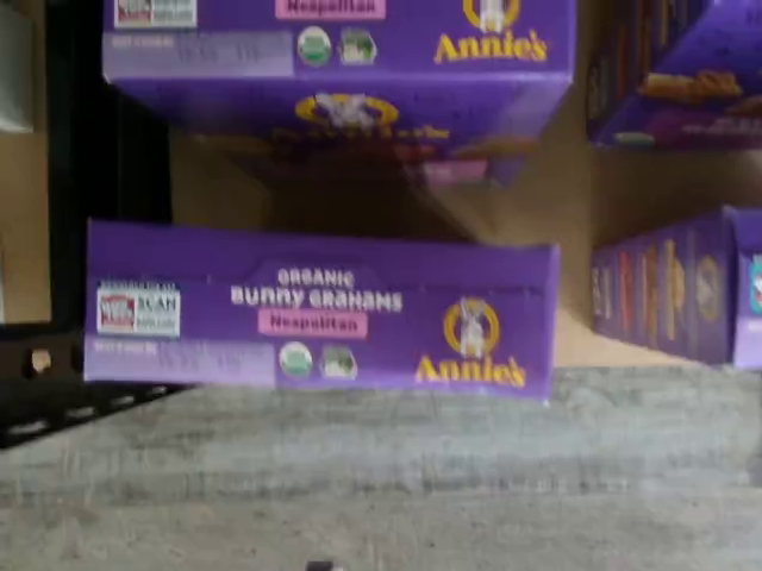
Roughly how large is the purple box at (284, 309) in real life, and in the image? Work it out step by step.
True size ≈ 13.5 cm
Edges: (87, 301), (554, 322)
Apparent size = √((554 - 87)² + (322 - 301)²) = 467 px
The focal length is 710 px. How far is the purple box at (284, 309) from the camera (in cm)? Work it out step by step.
Depth = focal length × true size / apparent size = 710 × 13.5 / 467 = 20.5 cm
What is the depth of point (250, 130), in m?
0.27
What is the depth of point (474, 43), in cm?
20.3
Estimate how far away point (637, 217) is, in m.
0.40
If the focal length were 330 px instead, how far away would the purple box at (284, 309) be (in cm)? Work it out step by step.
Depth = focal length × true size / apparent size = 330 × 13.5 / 467 = 9.5 cm
